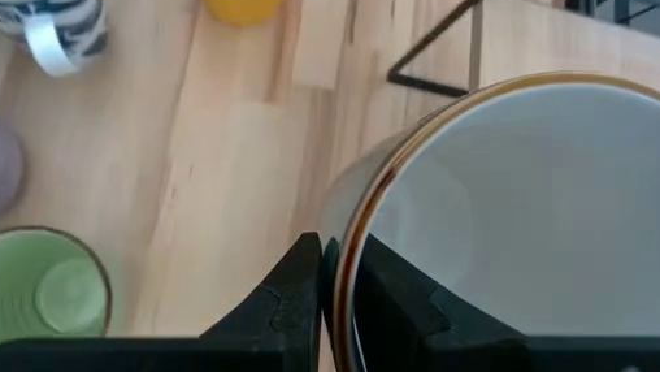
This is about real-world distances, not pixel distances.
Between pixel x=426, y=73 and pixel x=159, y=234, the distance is 29 cm.
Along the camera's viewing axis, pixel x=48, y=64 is 25 cm out.
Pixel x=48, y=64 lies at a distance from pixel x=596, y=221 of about 30 cm.
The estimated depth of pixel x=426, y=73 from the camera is 43 cm.
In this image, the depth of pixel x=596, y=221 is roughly 14 cm.
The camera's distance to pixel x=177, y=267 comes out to 33 cm.
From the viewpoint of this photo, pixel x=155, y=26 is 36 cm away.
